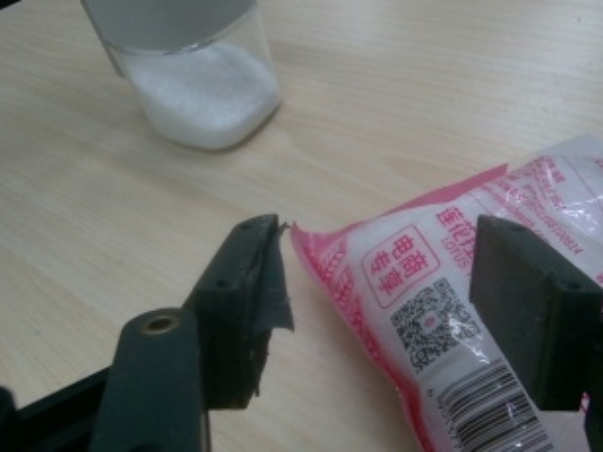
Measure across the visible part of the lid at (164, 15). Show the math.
Actual size ~ 7.7 cm
Edge pixels: (89, 15), (240, 15)
Size in the image = 240 - 89 = 151 px
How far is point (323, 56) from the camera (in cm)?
32.4
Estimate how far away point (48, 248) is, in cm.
22.5
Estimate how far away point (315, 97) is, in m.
0.287
